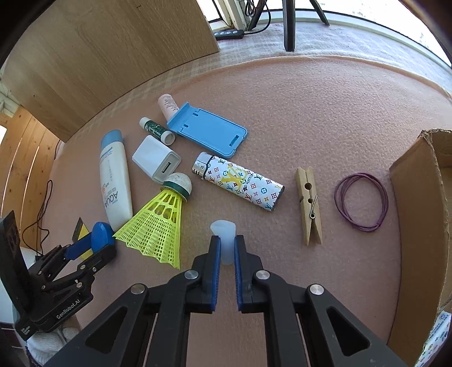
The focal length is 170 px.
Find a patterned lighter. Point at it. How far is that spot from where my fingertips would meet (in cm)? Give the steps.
Where the fingertips would meet: at (228, 244), depth ≈ 12.9 cm
Patterned lighter: at (238, 185), depth ≈ 13.7 cm
Ahead = object depth - fingertip depth = 13.7 - 12.9 = 0.8 cm
Right of the fingertips ≈ 0.8 cm
Down from the fingertips ≈ -4.5 cm
Straight-line distance = √(ahead² + right² + down²) = √(0.8² + 0.8² + (-4.5)²) = 4.6 cm
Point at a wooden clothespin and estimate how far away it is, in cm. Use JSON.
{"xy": [308, 205], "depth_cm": 11.5}
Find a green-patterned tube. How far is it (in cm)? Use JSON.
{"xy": [156, 130], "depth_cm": 17.9}
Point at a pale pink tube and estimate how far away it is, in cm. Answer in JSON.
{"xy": [168, 106], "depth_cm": 17.9}
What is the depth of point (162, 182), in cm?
16.8
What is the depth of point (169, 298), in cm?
6.0
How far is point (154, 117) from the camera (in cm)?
21.1
